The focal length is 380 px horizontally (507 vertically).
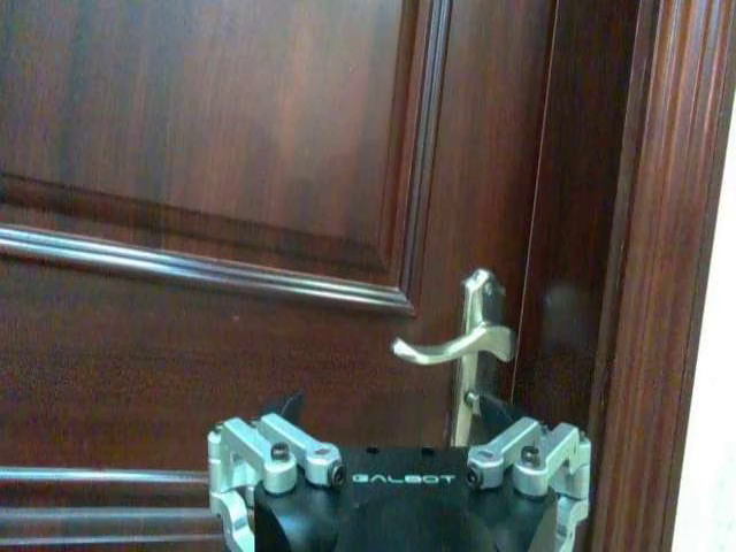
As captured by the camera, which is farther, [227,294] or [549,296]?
[549,296]

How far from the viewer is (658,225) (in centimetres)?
28.3

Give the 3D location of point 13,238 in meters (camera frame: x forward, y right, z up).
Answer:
(0.276, -0.270, 0.022)

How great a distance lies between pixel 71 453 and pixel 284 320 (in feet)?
0.599

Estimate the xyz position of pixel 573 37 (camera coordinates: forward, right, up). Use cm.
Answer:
(34.9, 18.5, 17.0)

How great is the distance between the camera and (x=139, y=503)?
12.09 inches

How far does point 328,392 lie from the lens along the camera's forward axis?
341 mm

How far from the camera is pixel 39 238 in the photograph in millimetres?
281

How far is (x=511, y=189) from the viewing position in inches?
14.81

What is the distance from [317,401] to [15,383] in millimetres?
230

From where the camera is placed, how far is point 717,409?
0.334 m

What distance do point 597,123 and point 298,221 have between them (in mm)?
263

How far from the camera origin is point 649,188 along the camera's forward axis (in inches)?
11.14

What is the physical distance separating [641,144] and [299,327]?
0.968 ft

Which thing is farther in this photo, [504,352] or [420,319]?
[420,319]

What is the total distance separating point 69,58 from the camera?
28.0cm

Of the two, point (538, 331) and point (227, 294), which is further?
point (538, 331)

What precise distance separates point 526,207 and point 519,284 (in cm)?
5.9

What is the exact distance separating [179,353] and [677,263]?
0.397 m

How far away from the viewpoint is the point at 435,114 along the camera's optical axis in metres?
0.353

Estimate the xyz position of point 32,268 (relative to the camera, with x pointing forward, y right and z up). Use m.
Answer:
(0.280, -0.260, 0.005)
